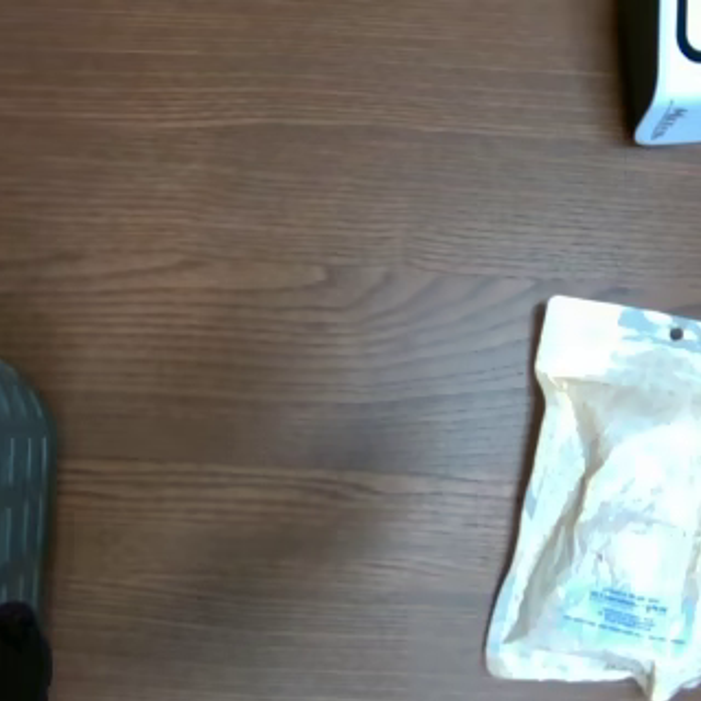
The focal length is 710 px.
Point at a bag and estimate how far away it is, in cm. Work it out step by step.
Position in the image: (673, 391)
Opposite edges: (618, 677), (681, 319)
Span in pixels = √((681 − 618)² + (677 − 319)²) = 364 px
Physical span ≈ 21.6 cm
Distance = focal length × physical span / span in pixels = 710 × 21.6 / 364 = 42.1 cm
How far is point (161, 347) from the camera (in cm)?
42.6
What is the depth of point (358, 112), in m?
0.440
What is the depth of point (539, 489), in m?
0.423
